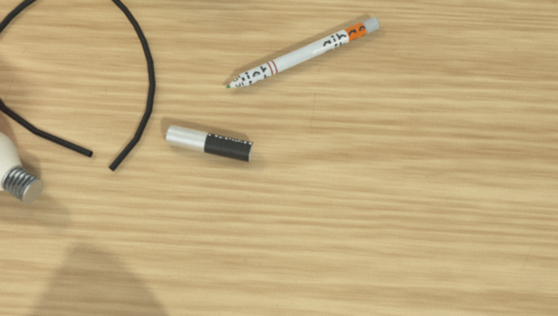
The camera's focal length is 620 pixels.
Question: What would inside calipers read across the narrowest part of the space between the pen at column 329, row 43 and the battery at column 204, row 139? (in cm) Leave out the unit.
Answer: 2.9

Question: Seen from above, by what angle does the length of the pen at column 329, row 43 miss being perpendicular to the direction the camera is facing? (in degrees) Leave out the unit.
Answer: 27

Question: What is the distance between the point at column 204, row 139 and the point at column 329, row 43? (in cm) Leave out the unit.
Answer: 8.9

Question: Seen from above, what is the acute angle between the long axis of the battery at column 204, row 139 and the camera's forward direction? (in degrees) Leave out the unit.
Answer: 77

